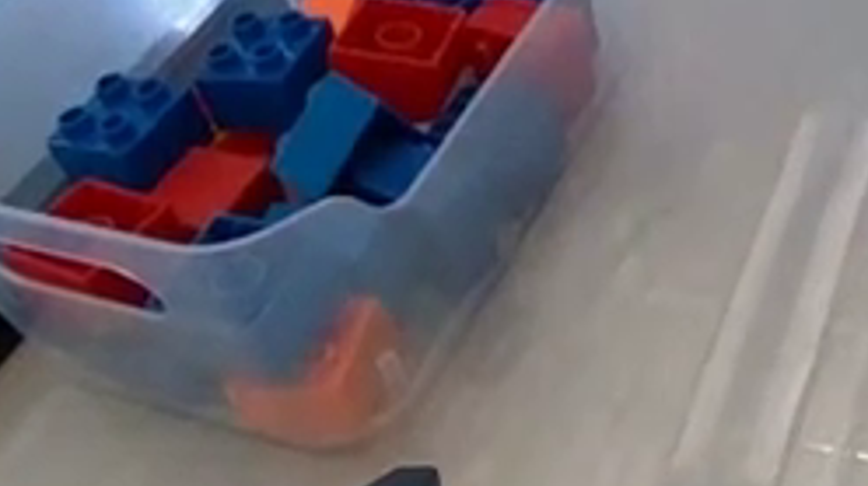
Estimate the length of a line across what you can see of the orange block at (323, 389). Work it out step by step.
Physical span ≈ 4.2 cm
Opposite edges: (260, 433), (396, 341)
Apparent span = √((396 - 260)² + (433 - 341)²) = 164 px
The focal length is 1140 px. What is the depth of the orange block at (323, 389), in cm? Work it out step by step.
Distance = focal length × physical span / apparent span = 1140 × 4.2 / 164 = 29.2 cm
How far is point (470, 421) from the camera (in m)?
0.29
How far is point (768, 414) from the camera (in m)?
0.28
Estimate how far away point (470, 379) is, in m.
0.30
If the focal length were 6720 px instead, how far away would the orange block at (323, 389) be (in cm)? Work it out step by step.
Distance = focal length × physical span / apparent span = 6720 × 4.2 / 164 = 172.1 cm
